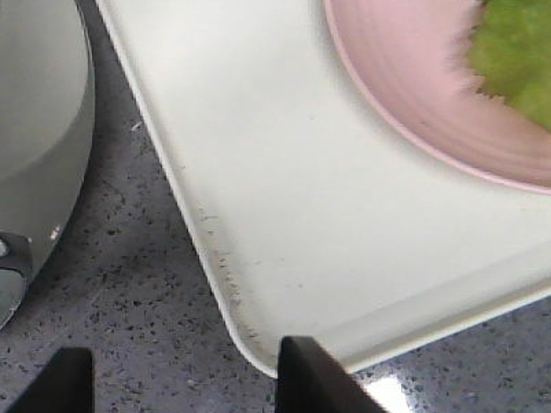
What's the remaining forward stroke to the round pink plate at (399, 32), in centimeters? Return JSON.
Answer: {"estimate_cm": 21.7}
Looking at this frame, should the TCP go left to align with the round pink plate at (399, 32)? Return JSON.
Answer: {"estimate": false}
